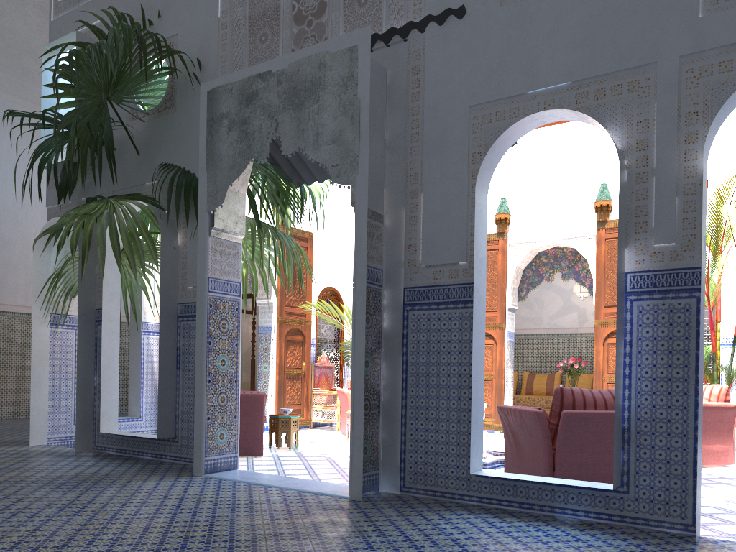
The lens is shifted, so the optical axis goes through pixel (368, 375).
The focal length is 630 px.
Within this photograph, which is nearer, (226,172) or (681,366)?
(681,366)

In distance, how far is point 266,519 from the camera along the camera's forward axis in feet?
8.97

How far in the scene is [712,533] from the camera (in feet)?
9.86

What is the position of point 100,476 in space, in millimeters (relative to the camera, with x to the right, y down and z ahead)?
(-1597, 601, 3756)

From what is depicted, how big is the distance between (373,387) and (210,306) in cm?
119

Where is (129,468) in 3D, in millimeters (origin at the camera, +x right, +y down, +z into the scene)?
(-1536, 601, 4048)

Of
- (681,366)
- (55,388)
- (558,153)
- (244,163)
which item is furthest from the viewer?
(558,153)

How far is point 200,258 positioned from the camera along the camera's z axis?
12.6 feet

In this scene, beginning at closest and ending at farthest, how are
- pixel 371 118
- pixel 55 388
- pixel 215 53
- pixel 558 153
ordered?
1. pixel 371 118
2. pixel 215 53
3. pixel 55 388
4. pixel 558 153

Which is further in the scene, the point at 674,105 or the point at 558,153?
the point at 558,153

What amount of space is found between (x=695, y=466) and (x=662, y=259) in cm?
88

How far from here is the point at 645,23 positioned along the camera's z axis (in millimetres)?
2707

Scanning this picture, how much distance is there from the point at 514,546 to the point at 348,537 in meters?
0.63

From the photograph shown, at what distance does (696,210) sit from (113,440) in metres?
4.11

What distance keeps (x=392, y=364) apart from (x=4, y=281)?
20.9 feet

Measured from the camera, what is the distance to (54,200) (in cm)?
523

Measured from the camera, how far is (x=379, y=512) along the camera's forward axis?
2.91 meters

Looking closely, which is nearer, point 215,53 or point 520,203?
point 215,53

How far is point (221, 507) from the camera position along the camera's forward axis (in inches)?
117

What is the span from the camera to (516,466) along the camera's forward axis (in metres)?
3.91

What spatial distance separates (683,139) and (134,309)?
492cm

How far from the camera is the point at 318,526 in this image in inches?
103

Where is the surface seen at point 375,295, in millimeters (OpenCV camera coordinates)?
(41, -429, 3389)
